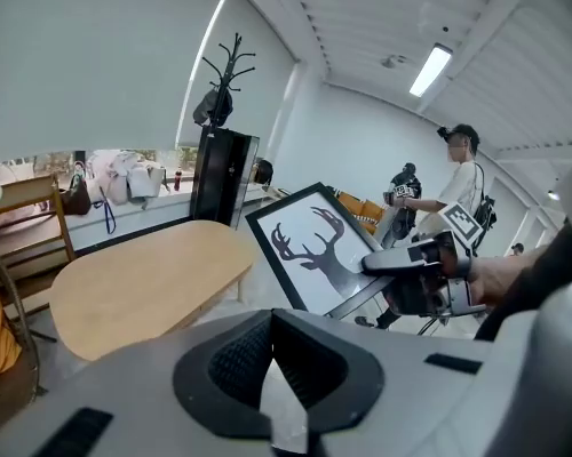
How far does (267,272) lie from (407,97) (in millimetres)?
3998

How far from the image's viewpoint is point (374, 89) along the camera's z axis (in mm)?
2680

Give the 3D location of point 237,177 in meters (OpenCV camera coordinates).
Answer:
(-0.400, -0.424, 1.357)

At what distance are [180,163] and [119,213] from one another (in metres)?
0.86

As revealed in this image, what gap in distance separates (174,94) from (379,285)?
1.79 meters

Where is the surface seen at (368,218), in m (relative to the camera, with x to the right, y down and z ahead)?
(1.611, -0.180, 3.221)

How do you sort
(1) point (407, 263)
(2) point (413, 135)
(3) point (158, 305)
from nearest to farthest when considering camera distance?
(1) point (407, 263)
(3) point (158, 305)
(2) point (413, 135)

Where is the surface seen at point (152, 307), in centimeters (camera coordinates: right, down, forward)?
(-44.5, 27.8, 46.1)

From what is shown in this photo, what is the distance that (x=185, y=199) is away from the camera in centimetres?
151.0

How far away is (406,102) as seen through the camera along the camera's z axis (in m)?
2.55

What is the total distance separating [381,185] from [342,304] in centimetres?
369.9

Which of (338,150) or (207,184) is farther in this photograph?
(338,150)

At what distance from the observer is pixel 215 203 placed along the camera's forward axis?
148.1 cm

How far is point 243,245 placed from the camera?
1.00 meters

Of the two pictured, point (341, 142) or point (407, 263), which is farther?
point (341, 142)

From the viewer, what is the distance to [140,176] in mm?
994

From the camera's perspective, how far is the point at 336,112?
3.09 metres

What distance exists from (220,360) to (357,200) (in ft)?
11.88

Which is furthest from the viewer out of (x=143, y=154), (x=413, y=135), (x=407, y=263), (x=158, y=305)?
(x=413, y=135)

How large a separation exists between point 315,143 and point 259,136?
1.45 metres

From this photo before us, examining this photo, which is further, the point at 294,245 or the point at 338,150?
the point at 338,150

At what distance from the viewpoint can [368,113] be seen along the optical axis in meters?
2.93

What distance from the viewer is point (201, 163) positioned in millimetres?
1176
